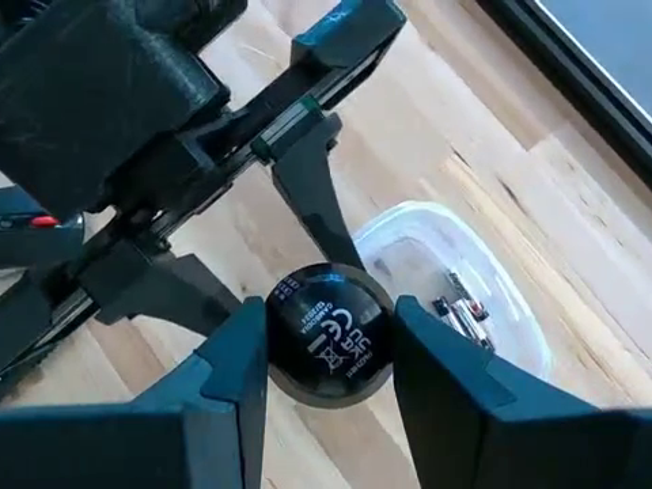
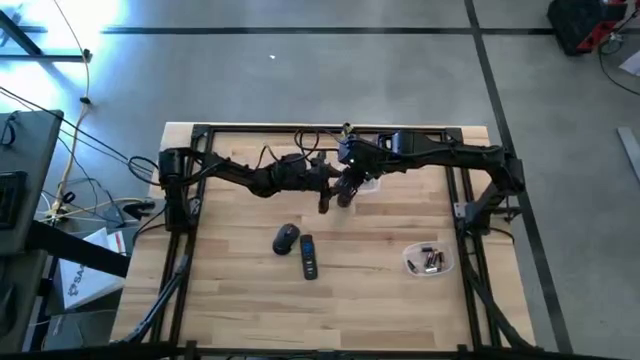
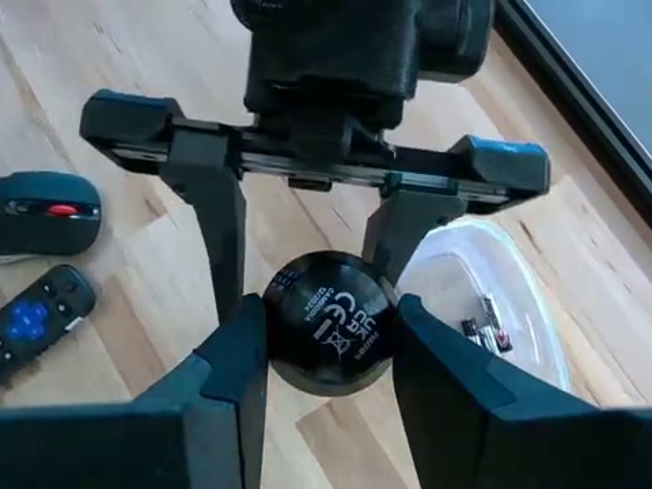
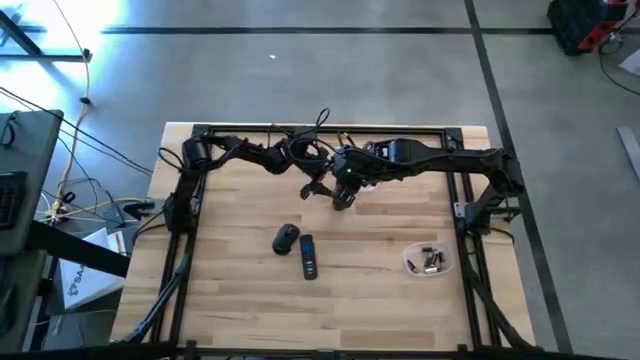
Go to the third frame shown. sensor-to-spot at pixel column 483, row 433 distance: 2.5 in
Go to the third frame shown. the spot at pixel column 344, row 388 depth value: 3.8 in
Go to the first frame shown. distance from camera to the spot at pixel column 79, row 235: 10.7 in
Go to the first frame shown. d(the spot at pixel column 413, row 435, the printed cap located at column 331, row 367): 0.8 in
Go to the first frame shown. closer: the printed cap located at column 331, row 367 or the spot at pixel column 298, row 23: the printed cap located at column 331, row 367
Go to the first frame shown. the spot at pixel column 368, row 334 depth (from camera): 3.8 in
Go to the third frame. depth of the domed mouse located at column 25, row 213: 10.2 in
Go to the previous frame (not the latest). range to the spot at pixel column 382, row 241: 6.2 in
